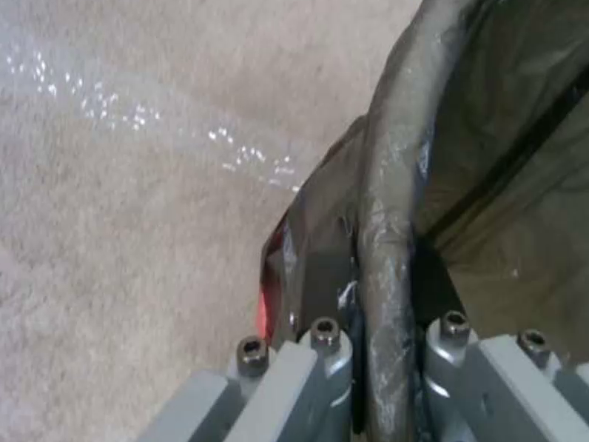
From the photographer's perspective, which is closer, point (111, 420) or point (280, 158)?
point (111, 420)

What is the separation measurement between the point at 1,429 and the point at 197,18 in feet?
0.95

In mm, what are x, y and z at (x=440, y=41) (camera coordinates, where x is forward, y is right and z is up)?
(119, 48, 44)

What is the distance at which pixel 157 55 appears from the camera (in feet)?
1.11

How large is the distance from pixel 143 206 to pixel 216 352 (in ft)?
0.35

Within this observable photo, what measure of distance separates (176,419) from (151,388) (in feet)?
0.73

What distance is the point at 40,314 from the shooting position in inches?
10.45

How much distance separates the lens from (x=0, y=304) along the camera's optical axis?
0.26 metres

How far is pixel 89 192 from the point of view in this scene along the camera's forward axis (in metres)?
0.29

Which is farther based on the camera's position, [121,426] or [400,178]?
[121,426]

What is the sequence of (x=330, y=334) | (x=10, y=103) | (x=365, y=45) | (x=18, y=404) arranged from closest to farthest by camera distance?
1. (x=330, y=334)
2. (x=18, y=404)
3. (x=10, y=103)
4. (x=365, y=45)

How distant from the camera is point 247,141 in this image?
344 mm

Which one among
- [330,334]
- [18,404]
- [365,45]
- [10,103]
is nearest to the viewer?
[330,334]

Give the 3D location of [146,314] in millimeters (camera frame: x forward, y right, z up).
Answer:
(283, -112, -54)

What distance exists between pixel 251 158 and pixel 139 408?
0.18 meters

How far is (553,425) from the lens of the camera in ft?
0.21

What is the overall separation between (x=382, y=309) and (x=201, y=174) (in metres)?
0.25

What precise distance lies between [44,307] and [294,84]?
256 millimetres

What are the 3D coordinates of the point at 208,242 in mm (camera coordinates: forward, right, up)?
(313, -72, -14)

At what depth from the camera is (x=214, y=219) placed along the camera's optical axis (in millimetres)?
320

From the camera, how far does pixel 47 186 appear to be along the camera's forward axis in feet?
0.95

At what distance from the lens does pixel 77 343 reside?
0.875ft

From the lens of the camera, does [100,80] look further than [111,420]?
Yes
